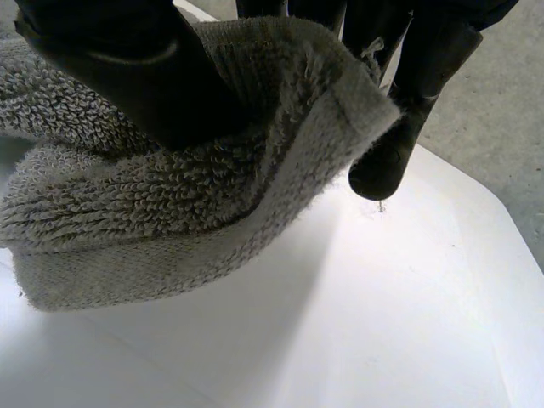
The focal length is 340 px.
<question>the surface at 543,281 or the surface at 48,331 nearer to camera
(A) the surface at 48,331
(B) the surface at 543,281</question>
<answer>A</answer>
<question>Determine whether the surface at 512,246 or the surface at 314,382 is closer to the camera.
(A) the surface at 314,382
(B) the surface at 512,246</question>
<answer>A</answer>
<question>Give me the depth of the surface at 441,355.
(A) 41.5 cm
(B) 20.1 cm</question>
<answer>B</answer>
<question>What's farther from the viewpoint: the surface at 510,63 or the surface at 74,386?
(A) the surface at 74,386
(B) the surface at 510,63</question>
<answer>B</answer>
<question>How far apart, point to point, are the surface at 543,281 and the surface at 510,63?
(A) 17.2 cm
(B) 31.7 cm
(C) 108.6 cm
(D) 58.7 cm</question>
<answer>B</answer>
